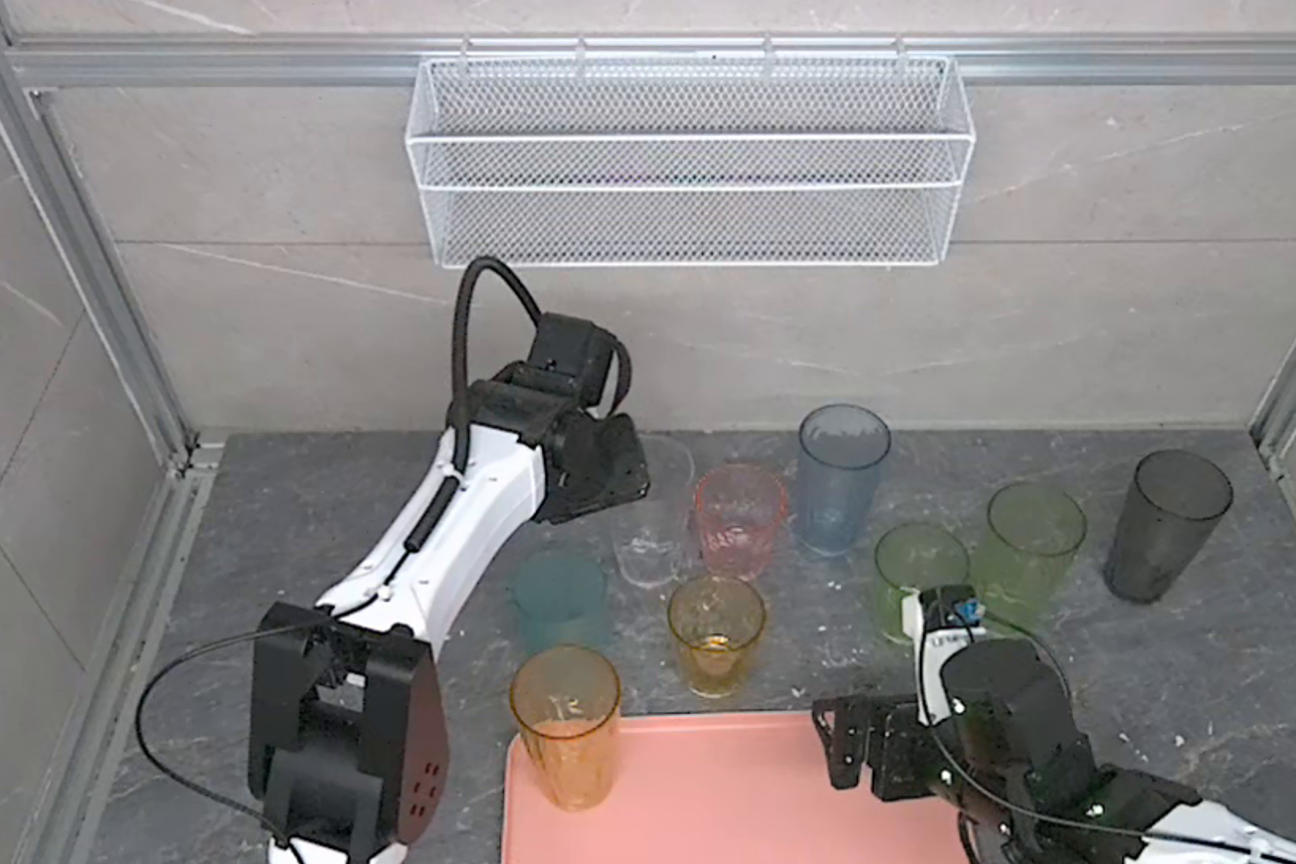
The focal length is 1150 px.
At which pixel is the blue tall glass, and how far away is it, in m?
(841, 457), 1.034 m
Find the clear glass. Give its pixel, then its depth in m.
(647, 564), 1.094 m
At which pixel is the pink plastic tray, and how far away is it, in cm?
(721, 863), 92.7 cm
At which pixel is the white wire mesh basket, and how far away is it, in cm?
(501, 185), 95.8 cm
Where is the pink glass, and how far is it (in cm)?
(740, 510), 110.9 cm
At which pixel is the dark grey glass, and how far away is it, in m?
(1178, 498), 1.005 m
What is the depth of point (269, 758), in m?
0.621
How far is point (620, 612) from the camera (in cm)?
109.0
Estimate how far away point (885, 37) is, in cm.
94.1
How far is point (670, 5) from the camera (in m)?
0.923
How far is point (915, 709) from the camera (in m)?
0.777
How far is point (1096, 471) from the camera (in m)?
1.215
